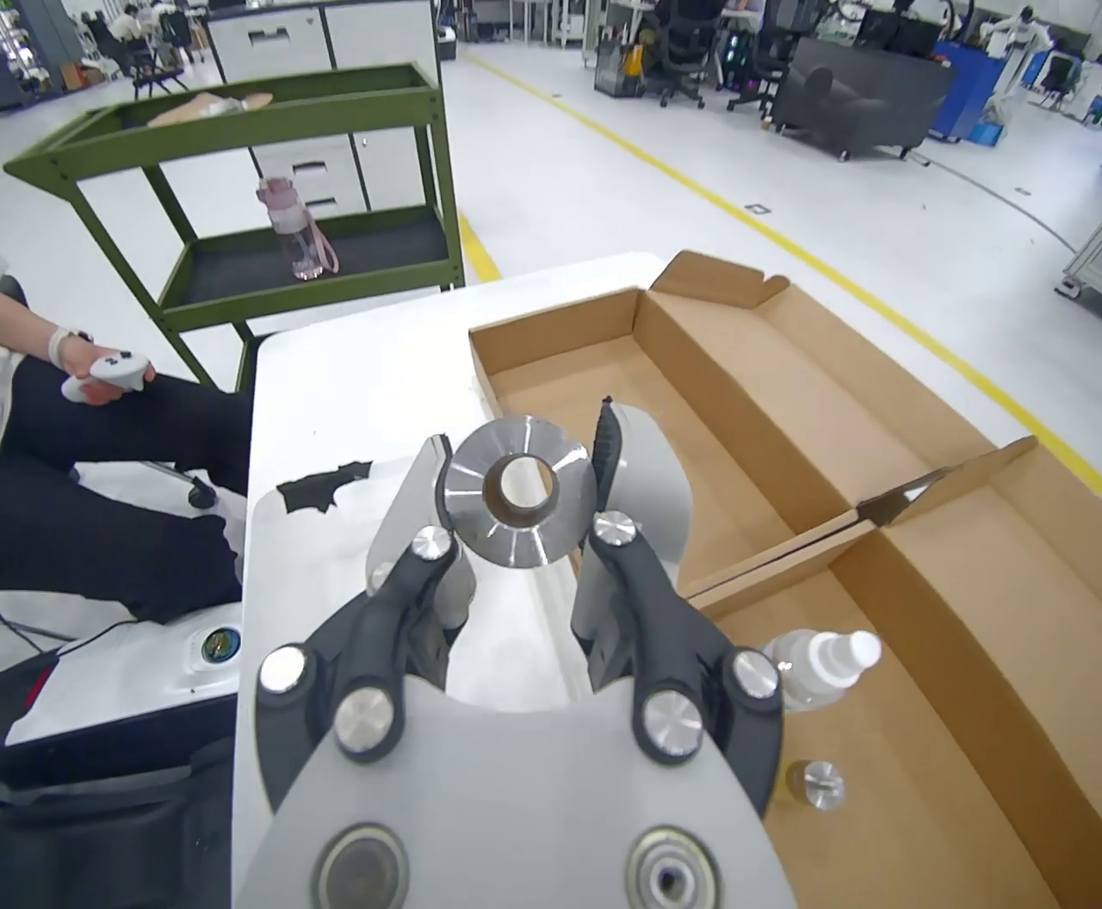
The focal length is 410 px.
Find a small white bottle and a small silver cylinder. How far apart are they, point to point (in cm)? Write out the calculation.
Small white bottle: at (814, 663), depth ~ 19.0 cm
Small silver cylinder: at (817, 783), depth ~ 20.7 cm
Difference across the image ~ 8.5 cm
Depth difference = 20.7 - 19.0 = 1.7 cm
Distance = sqrt(difference across the image**2 + depth difference**2) = sqrt(8.5**2 + 1.7**2) = 8.7 cm
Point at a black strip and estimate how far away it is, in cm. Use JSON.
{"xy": [323, 485], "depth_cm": 28.8}
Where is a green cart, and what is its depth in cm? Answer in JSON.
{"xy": [264, 123], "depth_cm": 63.3}
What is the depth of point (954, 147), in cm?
260.2
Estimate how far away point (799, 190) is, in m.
2.093
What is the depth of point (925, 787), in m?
0.233
